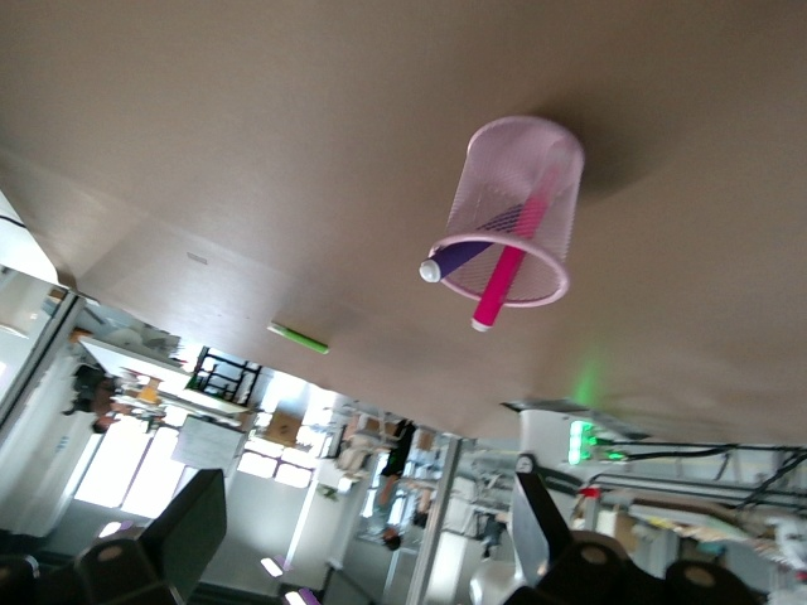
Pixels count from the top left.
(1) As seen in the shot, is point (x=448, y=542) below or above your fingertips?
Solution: Below.
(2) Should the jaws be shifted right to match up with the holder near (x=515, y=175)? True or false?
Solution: True
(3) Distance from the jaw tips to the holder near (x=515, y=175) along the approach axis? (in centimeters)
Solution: Roughly 15.3 centimeters.
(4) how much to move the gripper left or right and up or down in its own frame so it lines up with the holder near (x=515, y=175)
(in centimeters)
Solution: Right by 8.0 centimeters and up by 12.3 centimeters.
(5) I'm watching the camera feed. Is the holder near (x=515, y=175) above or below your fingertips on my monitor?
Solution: Above.
